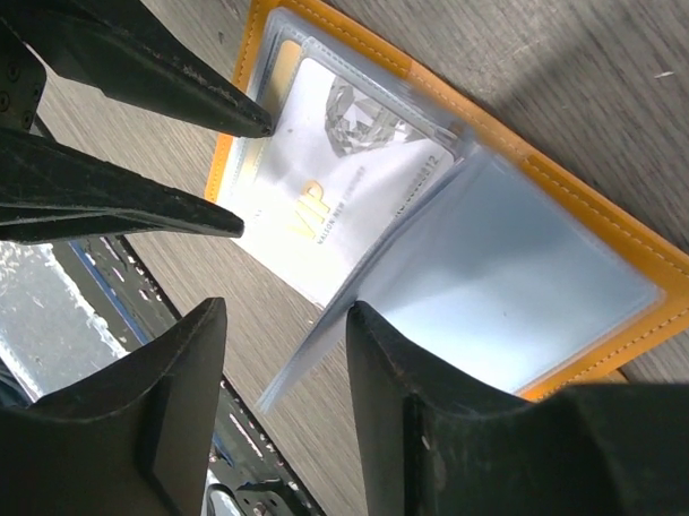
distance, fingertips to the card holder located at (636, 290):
95 mm
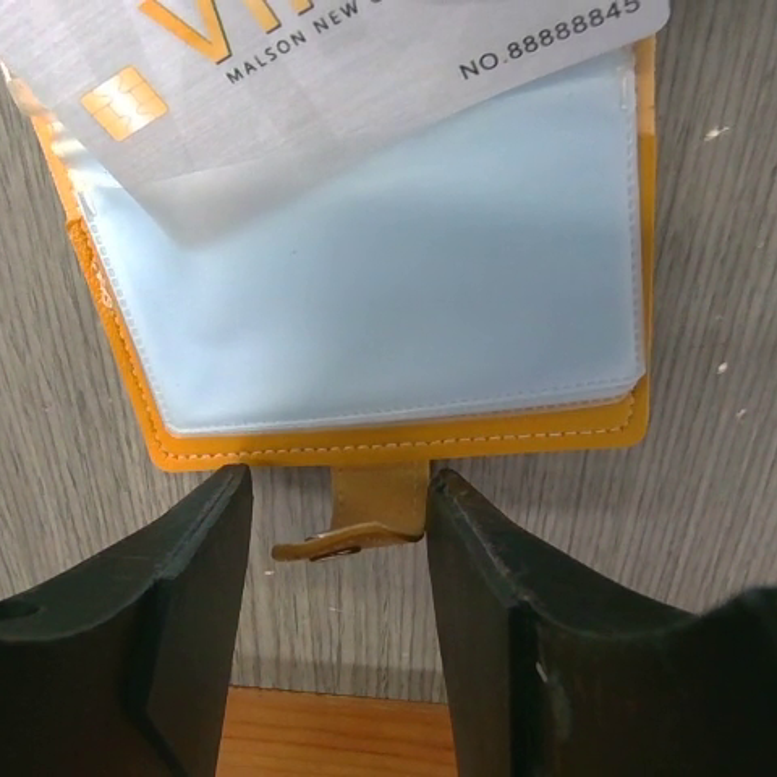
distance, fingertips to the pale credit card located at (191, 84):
82 mm
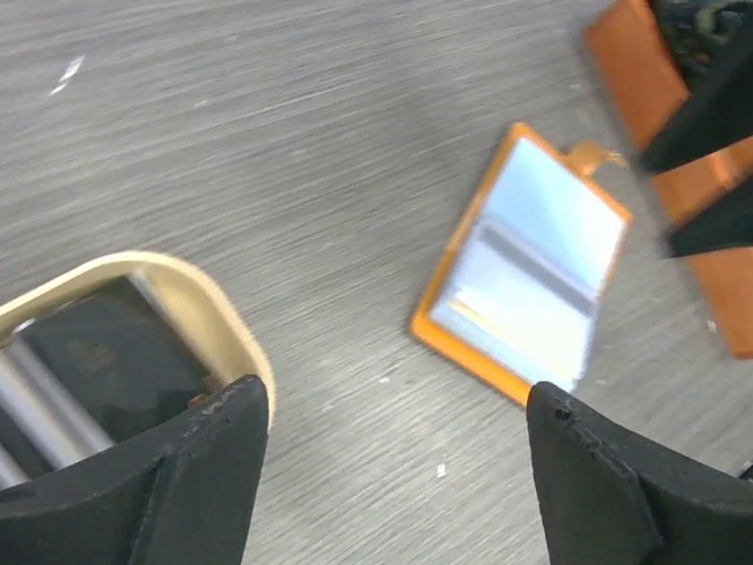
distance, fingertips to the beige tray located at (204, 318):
131 mm
